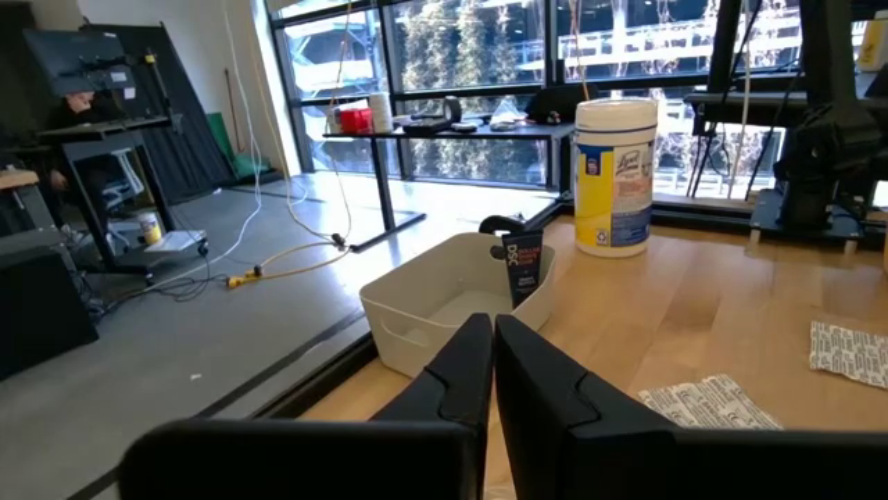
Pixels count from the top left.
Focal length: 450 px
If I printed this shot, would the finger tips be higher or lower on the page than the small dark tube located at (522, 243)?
In the shot, the finger tips appear lower than the small dark tube located at (522, 243).
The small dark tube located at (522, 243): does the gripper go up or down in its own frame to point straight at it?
For pointing at the small dark tube located at (522, 243), the required vertical shift in the gripper frame is down.
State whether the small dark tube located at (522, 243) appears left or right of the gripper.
For alignment with the small dark tube located at (522, 243), the direction of travel is right.
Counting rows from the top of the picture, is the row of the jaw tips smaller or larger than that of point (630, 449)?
The row number is smaller for the jaw tips.
